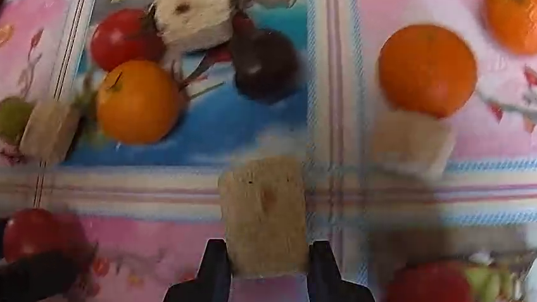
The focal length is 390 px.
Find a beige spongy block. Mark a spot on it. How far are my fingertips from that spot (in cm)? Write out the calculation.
Where the fingertips would meet: pixel (268, 258), depth ≈ 12.9 cm
Beige spongy block: pixel (265, 225), depth ≈ 11.2 cm
Ahead = object depth - fingertip depth = 11.2 - 12.9 = -1.7 cm
Right of the fingertips ≈ -0.1 cm
Down from the fingertips ≈ -1.5 cm
Total distance = √(ahead² + right² + down²) = √((-1.7)² + (-0.1)² + (-1.5)²) = 2.3 cm
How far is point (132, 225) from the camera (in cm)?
15.6
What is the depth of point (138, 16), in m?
0.157
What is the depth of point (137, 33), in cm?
15.5
